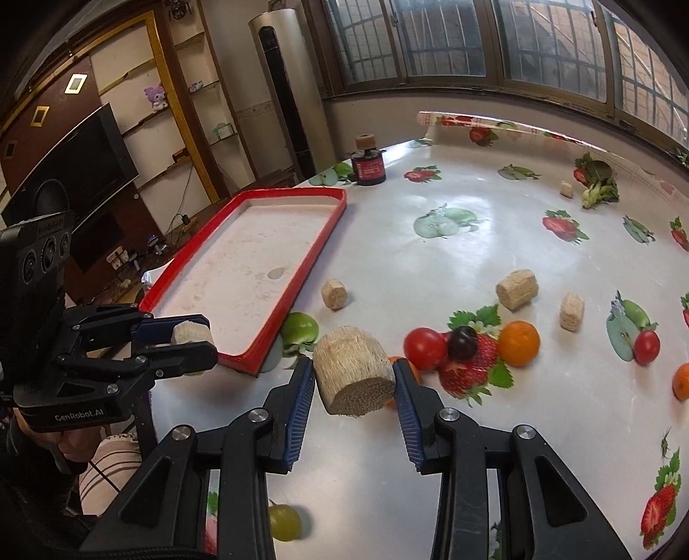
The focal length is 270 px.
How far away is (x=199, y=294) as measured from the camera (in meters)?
0.307

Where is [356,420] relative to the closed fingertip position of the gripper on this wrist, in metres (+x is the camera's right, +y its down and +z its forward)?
(0.002, 0.054, 0.049)

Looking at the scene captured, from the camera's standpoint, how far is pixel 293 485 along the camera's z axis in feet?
0.491

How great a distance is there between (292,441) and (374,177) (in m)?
0.451

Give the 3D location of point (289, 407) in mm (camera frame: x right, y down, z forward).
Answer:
(-22, 39, 86)

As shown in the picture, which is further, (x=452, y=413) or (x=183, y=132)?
(x=183, y=132)

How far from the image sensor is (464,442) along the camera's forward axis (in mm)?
65

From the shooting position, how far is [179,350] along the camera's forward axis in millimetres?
129

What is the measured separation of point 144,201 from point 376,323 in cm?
219.9

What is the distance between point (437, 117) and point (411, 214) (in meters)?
0.343

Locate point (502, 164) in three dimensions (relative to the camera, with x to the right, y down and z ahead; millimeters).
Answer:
(315, -276, 438)

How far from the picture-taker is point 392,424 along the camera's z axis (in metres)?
0.171

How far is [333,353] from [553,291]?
0.236 meters

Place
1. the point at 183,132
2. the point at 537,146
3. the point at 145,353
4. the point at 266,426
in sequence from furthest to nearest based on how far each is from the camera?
the point at 183,132 → the point at 537,146 → the point at 145,353 → the point at 266,426

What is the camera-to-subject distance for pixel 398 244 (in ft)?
1.019

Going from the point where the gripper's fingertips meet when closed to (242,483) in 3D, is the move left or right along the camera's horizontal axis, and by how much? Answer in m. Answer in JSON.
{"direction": "left", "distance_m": 0.029}

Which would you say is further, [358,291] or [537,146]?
[537,146]

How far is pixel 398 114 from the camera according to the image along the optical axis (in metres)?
1.418

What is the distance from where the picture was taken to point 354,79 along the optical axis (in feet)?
5.398

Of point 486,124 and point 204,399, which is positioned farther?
point 486,124

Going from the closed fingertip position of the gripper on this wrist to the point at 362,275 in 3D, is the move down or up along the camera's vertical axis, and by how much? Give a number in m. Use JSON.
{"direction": "up", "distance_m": 0.059}

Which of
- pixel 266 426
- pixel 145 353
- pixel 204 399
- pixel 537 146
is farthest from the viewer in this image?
pixel 537 146

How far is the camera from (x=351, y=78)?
163.7 centimetres

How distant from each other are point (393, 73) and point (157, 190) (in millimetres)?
1986

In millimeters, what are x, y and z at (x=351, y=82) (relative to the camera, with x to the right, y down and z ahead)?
(-4, -1754, 1651)

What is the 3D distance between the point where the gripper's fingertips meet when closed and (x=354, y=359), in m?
0.027

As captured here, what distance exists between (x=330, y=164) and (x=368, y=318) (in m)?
2.068
